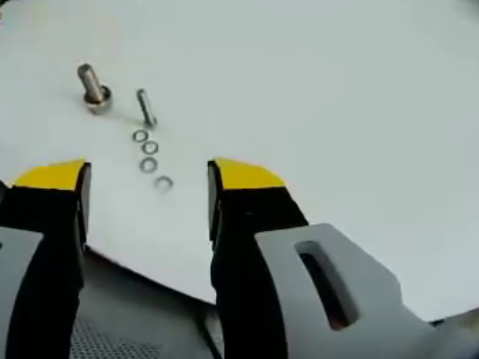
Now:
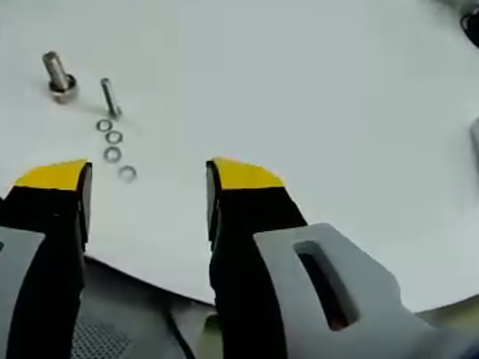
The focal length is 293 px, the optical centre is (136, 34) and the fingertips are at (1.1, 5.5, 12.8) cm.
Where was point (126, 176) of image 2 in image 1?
[162, 186]
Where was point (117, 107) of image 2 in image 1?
[153, 118]
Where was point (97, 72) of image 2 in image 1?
[132, 83]
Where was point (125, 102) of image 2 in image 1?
[160, 113]
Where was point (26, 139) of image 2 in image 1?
[61, 151]
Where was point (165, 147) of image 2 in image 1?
[201, 156]
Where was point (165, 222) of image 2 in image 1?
[199, 231]
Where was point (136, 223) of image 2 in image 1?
[170, 233]
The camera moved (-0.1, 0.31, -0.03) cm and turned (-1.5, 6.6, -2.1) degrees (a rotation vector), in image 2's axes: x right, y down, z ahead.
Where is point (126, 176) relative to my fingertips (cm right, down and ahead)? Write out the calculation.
Same point in image 1: (162, 186)
Lens distortion: too large to triangulate
Depth ≈ 26.7 cm
Right of the camera ≈ -1.1 cm
Down from the camera ≈ 14.2 cm
From the fingertips = (right, down, depth) - fingertips = (-1.1, 14.2, 26.7) - (1.1, 5.5, 12.8) = (-2.2, 8.7, 13.9) cm
If I closed now, would that point be between the fingertips? no
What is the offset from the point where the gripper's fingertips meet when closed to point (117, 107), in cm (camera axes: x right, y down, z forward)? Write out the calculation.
Same point in image 1: (153, 118)
Lens distortion: small
Without the rotation = (153, 118) rotated by (1.5, -6.6, 2.1) degrees = (116, 110)
Shift in y = 110 - 107 = 3 px, too small to triangulate
Depth ≈ 32.8 cm
Right of the camera ≈ -2.2 cm
Down from the camera ≈ 8.4 cm
From the fingertips = (right, down, depth) - fingertips = (-2.2, 8.4, 32.8) - (1.1, 5.5, 12.8) = (-3.3, 2.9, 20.0) cm
If I closed now, would that point be between the fingertips? no
